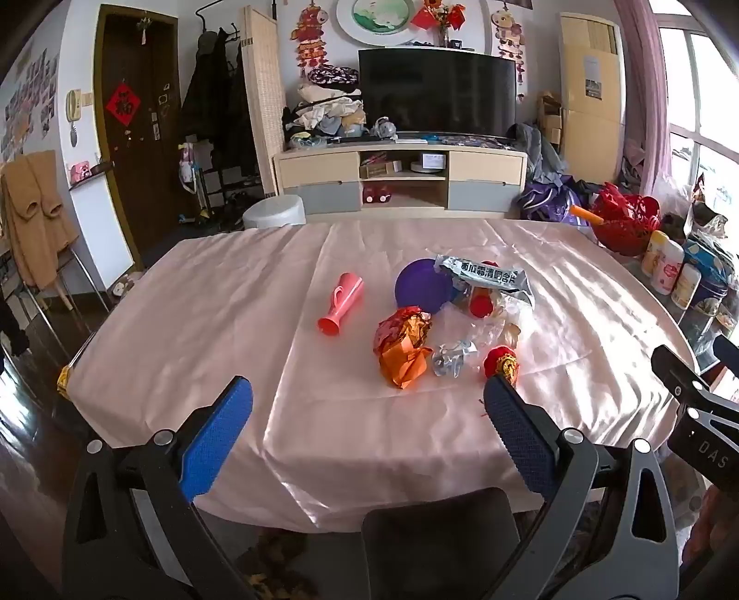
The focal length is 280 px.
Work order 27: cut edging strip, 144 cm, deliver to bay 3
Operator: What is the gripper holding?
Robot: The gripper isn't holding anything.
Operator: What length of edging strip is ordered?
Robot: 144 cm
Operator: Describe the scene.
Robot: A table with a shiny pale pink cover stands in a lived-in room, with crumpled wrappers and a few small items near its middle. Behind it are a television on a low cabinet, a pile of clothes and a dark door with a red decoration. Black gripper parts with blue pads reach in from the bottom of the view.
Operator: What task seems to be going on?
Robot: Probably clearing wrappers off a table
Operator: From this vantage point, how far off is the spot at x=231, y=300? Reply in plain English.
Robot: It's 39.9 cm away.
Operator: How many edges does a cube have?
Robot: Twelve edges
